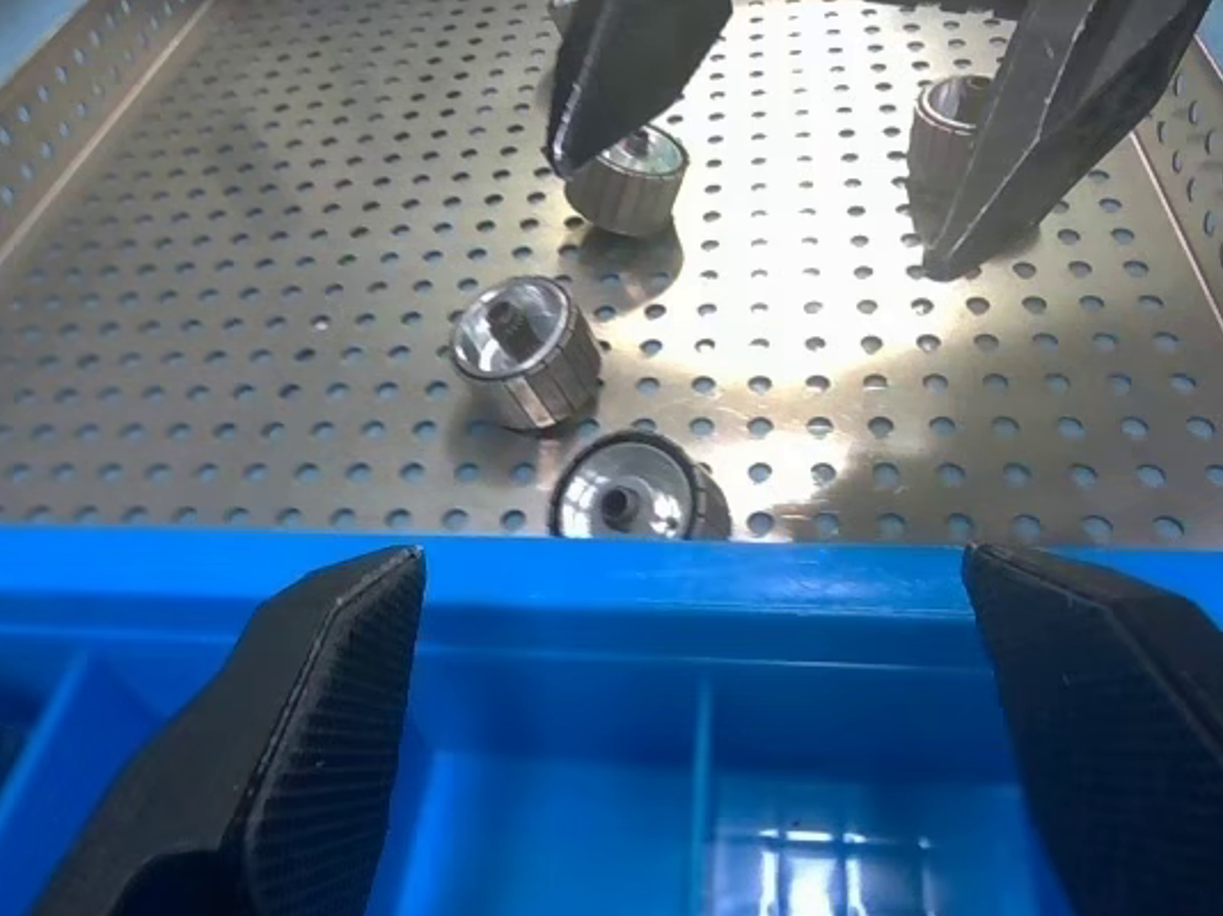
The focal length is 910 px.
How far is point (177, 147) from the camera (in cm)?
37.3
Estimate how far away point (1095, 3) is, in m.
0.110
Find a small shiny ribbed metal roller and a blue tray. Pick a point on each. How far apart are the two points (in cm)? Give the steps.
Small shiny ribbed metal roller: pixel (525, 351), depth ≈ 24.2 cm
Blue tray: pixel (795, 882), depth ≈ 15.8 cm
Offset in the image plane ≈ 11.9 cm
Depth offset = 24.2 − 15.8 = 8.4 cm
Straight-line distance = √(offset in the image plane² + depth offset²) = √(11.9² + 8.4²) = 14.6 cm
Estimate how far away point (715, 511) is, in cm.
21.0
